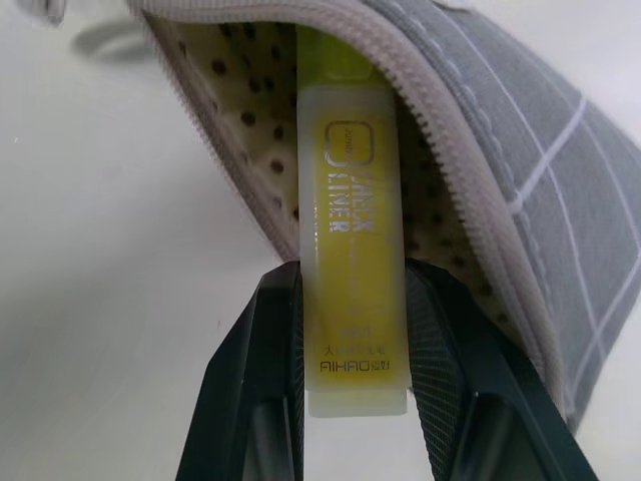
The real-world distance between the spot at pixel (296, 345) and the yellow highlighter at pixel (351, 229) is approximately 3 cm.
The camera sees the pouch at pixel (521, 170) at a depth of 7 cm.
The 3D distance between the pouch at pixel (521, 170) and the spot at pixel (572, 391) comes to 4 cm.
